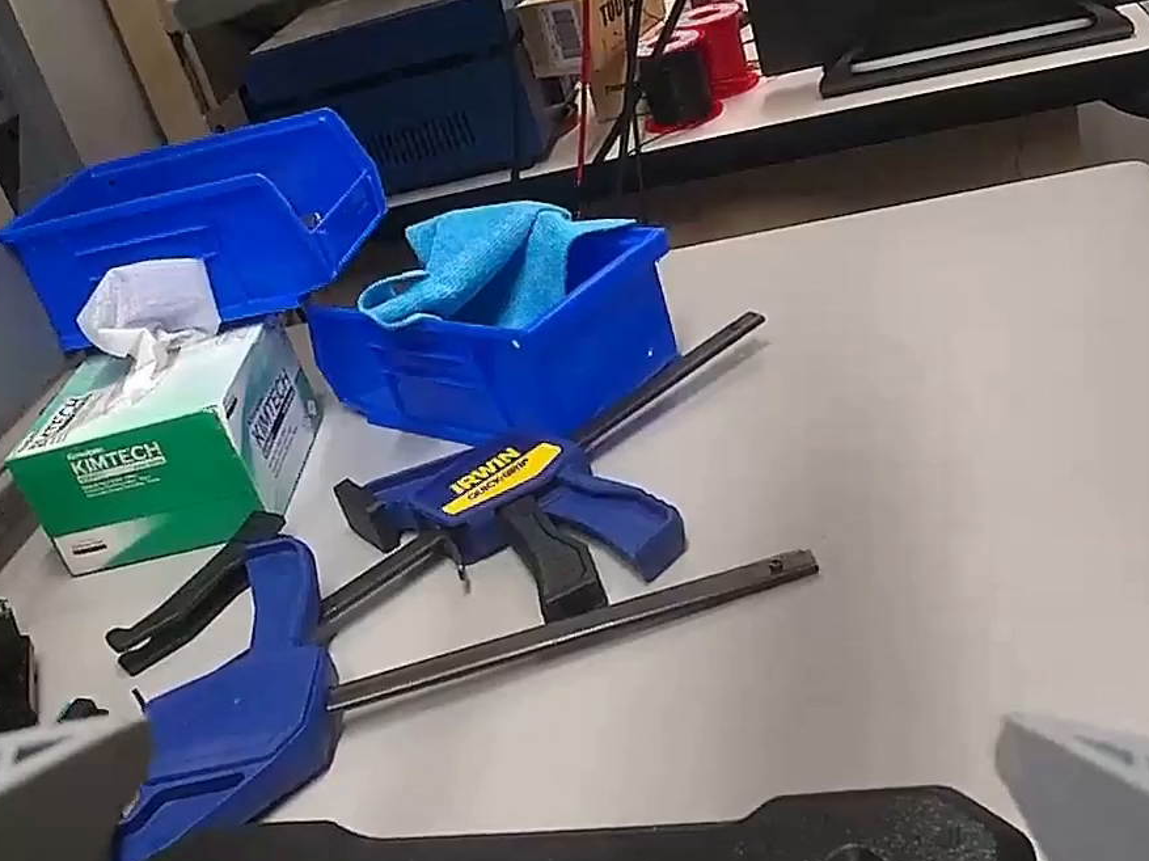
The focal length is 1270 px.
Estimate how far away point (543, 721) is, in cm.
45.7
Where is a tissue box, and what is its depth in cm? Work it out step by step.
Location: (156, 472)
Endpoints: (13, 479), (320, 416)
Span in pixels = sqrt((320 - 13)**2 + (479 - 416)**2) = 313 px
Real span ~ 16.0 cm
Depth = focal length * real span / span in pixels = 1270 * 16.0 / 313 = 64.9 cm
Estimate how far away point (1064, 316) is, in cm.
60.3
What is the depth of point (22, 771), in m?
0.093
